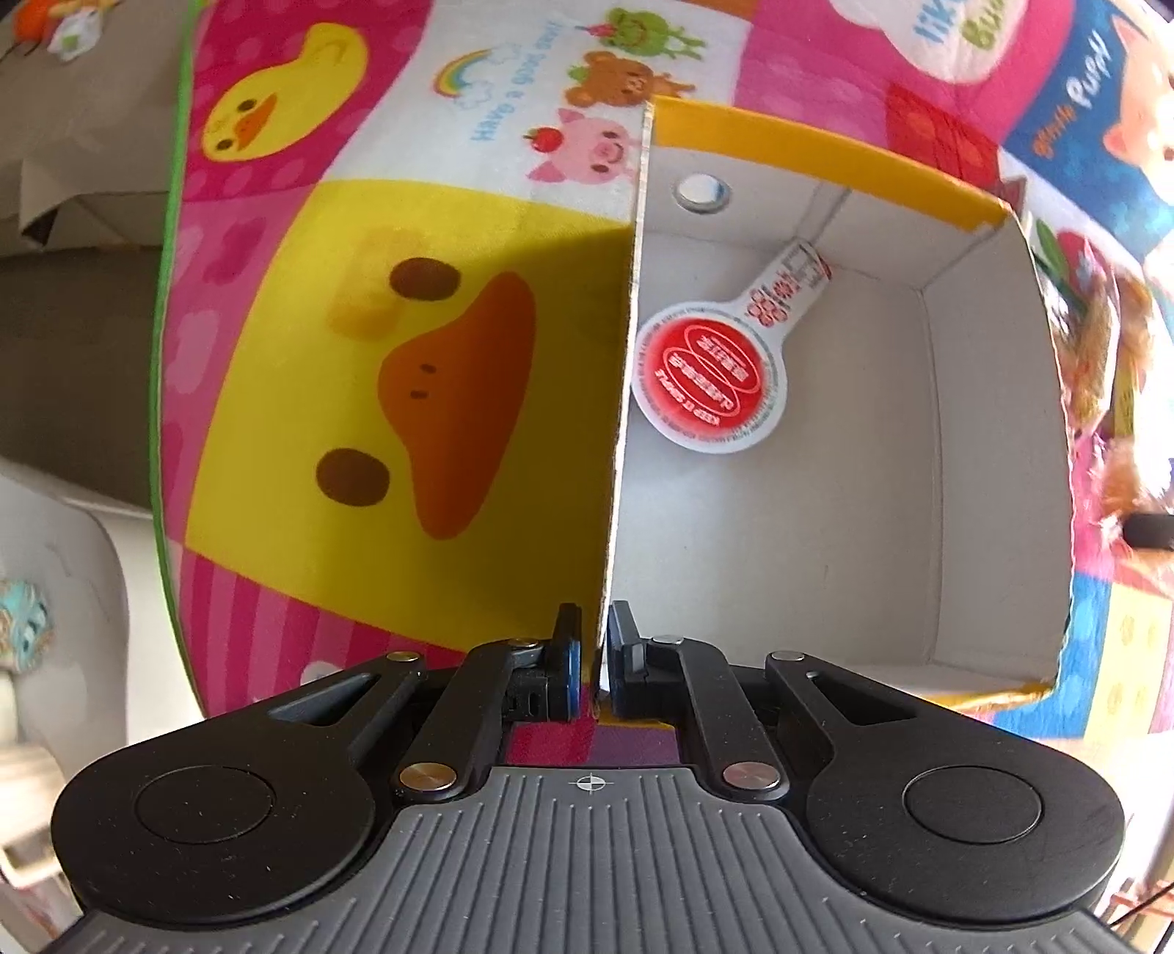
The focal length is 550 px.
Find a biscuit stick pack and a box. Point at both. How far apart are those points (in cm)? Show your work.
Biscuit stick pack: at (711, 376), depth: about 19.2 cm
Box: at (894, 534), depth: about 20.1 cm
Difference across the image: about 10.2 cm
Depth difference = 20.1 - 19.2 = 0.9 cm
Straight-line distance = sqrt(difference across the image^2 + depth difference^2) = sqrt(10.2^2 + 0.9^2) = 10.2 cm
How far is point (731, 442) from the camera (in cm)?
19.0
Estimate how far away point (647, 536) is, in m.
0.20
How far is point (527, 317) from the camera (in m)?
0.21
